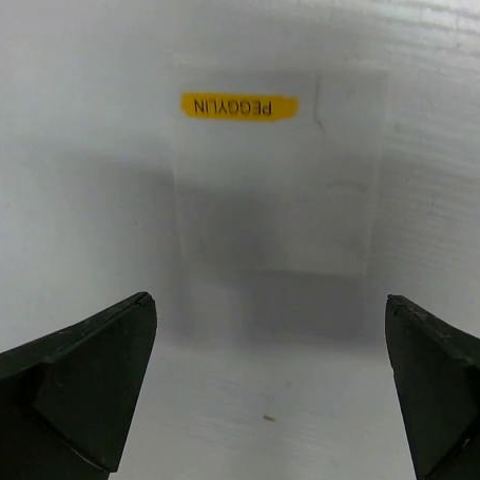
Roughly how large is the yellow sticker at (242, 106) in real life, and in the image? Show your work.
Actual span ≈ 4.4 cm
Edges: (180, 103), (298, 110)
Apparent span = sqrt((298 - 180)^2 + (110 - 103)^2) = 118 px
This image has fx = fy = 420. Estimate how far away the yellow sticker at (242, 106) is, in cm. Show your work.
Depth = focal length * actual span / apparent span = 420 * 4.4 / 118 = 15.7 cm
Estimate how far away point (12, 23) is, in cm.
14.7
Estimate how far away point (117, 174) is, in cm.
17.1
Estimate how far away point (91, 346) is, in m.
0.102
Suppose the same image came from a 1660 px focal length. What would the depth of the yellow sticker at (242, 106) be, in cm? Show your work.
Depth = focal length * actual span / apparent span = 1660 * 4.4 / 118 = 61.9 cm
